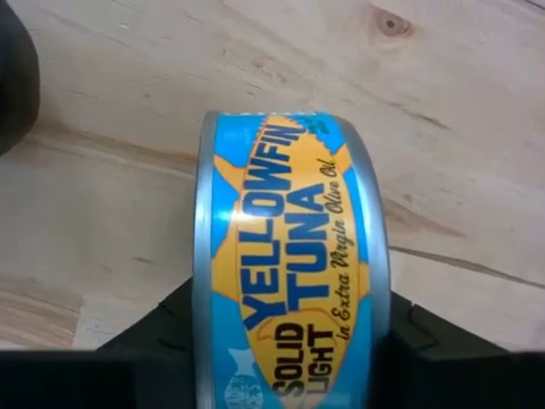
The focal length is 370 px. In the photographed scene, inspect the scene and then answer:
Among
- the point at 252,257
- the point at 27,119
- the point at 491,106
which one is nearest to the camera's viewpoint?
the point at 252,257

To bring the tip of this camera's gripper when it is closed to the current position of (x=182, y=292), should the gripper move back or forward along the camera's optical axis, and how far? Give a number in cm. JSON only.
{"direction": "back", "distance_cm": 3.0}

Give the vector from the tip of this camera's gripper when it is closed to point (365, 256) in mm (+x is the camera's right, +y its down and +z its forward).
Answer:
(16, -11, -42)

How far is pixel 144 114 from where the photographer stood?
127mm

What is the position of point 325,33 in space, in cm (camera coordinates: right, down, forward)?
(1.9, -6.3, 13.8)

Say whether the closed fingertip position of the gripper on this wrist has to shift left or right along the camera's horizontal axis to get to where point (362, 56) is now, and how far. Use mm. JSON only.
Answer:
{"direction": "right", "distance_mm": 33}

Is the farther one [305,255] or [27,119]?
[27,119]

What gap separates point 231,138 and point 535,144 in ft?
0.519

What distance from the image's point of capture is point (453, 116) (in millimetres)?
159

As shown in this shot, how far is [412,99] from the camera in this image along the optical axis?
0.153 meters

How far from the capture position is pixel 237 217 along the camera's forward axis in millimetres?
67

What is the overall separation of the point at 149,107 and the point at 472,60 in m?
0.130

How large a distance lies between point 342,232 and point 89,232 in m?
0.102

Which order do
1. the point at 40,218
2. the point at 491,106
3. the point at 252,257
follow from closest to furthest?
the point at 252,257, the point at 40,218, the point at 491,106

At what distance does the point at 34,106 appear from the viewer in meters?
0.107

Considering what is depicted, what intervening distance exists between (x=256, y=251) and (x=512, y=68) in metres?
0.155

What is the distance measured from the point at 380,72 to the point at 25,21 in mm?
127

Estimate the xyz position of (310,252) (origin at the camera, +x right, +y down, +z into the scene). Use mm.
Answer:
(7, 9, 67)

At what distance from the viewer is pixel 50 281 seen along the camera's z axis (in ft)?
0.429

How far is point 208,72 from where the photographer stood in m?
0.130

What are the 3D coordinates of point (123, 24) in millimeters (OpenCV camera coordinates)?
(-50, -61, 120)

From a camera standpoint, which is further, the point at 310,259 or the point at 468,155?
the point at 468,155

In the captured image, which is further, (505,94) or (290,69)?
(505,94)

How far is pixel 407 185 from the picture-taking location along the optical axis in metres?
0.161

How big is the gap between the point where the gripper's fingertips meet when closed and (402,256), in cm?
8.1

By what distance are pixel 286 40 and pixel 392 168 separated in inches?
2.64

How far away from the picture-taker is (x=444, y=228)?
0.559 feet
